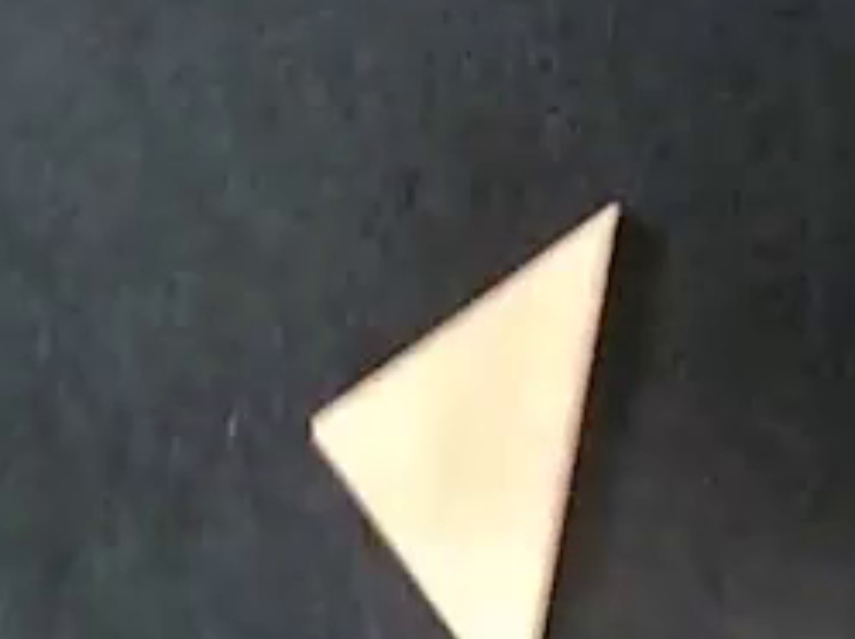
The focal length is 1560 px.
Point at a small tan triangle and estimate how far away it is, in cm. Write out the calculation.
Location: (482, 451)
Opposite edges: (314, 417), (574, 465)
Size in the image = sqrt((574 - 314)^2 + (465 - 417)^2) = 264 px
Actual size: about 2.5 cm
Depth = focal length * actual size / size in the image = 1560 * 2.5 / 264 = 14.8 cm
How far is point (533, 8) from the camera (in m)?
0.142
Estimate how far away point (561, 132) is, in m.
0.143
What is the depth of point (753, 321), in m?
0.143
